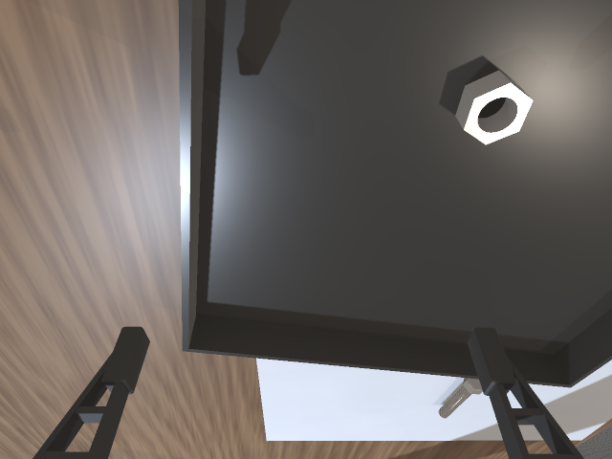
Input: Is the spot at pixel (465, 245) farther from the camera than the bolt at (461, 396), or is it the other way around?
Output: The bolt at (461, 396)
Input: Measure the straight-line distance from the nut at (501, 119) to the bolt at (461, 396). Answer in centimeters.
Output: 22.3 cm
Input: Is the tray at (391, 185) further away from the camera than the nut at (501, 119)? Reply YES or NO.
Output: YES
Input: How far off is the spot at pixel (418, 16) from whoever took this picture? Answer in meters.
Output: 0.120 m
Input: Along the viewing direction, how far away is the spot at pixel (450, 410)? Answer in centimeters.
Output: 30.3 cm
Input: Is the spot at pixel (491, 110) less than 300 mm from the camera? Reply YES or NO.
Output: YES
